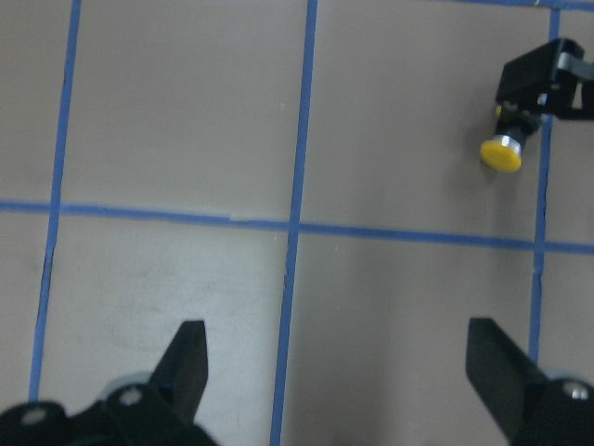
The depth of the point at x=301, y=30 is 43.7 cm.
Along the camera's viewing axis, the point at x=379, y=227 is 42.9 cm out.
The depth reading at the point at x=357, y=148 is 43.2 cm.
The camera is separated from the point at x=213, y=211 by 43.1 cm.
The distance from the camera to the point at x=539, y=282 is 42.6 cm.
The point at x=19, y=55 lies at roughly 43.8 cm from the camera.
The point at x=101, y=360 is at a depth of 42.7 cm.
